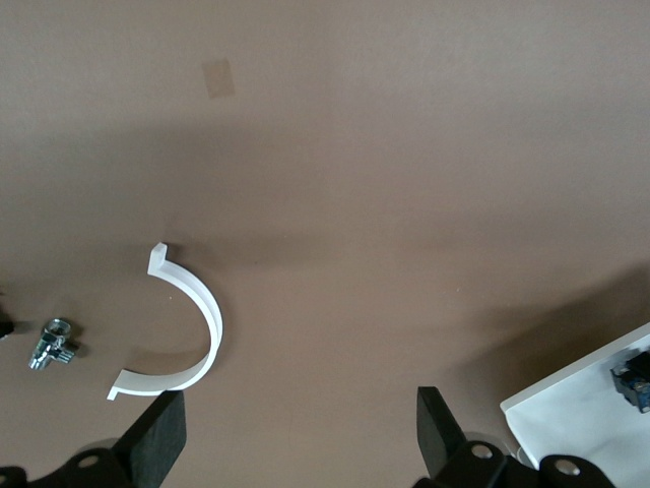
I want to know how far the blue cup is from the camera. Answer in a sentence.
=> This photo doesn't show any blue cup.
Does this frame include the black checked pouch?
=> No
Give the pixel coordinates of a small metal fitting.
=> <51, 344>
